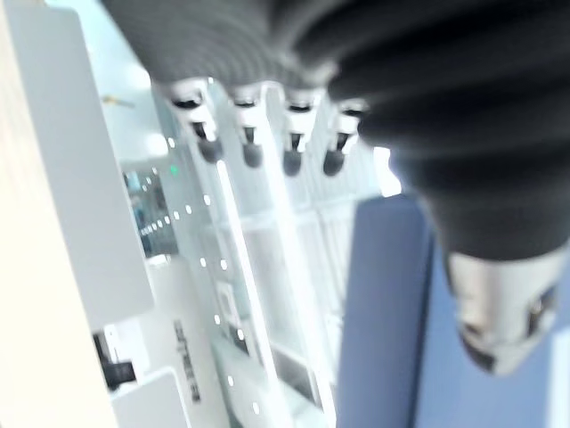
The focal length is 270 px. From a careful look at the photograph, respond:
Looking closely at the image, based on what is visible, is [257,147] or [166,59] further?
[257,147]

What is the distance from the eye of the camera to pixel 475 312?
11.6cm

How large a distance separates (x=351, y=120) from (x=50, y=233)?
337mm

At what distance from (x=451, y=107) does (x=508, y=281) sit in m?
0.079

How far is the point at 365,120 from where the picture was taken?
0.065m

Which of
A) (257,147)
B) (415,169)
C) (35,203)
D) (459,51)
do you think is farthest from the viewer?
(35,203)

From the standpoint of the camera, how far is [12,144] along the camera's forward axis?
251 mm

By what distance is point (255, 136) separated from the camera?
0.180 meters

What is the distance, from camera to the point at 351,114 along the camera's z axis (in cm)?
16.0

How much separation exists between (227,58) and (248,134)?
0.381 ft

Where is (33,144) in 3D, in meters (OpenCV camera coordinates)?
(-0.293, -0.089, 0.304)

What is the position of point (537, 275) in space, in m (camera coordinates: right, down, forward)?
(0.085, 0.018, 0.092)

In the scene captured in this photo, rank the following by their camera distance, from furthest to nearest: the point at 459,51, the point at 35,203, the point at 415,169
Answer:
the point at 35,203, the point at 415,169, the point at 459,51

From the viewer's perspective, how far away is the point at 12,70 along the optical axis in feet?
0.971

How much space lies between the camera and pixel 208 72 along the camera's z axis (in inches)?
2.78

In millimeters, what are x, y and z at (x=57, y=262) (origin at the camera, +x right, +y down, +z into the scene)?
(-256, 44, 295)

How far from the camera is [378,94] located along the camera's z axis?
0.055 metres

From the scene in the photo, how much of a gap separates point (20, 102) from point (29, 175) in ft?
0.283

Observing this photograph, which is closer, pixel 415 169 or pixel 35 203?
pixel 415 169

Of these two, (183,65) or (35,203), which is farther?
(35,203)

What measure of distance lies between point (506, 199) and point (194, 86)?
0.088m

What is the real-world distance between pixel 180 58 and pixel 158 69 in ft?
0.036

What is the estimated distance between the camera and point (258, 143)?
0.187 meters
